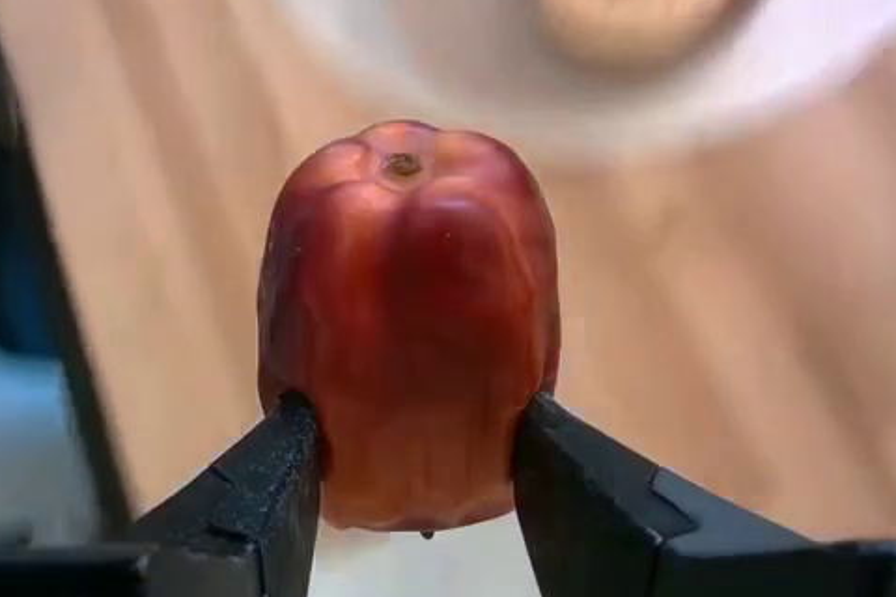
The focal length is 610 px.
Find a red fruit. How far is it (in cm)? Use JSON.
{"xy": [409, 331], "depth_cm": 9.1}
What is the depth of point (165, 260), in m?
0.32
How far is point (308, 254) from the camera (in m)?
0.09
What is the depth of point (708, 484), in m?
0.26
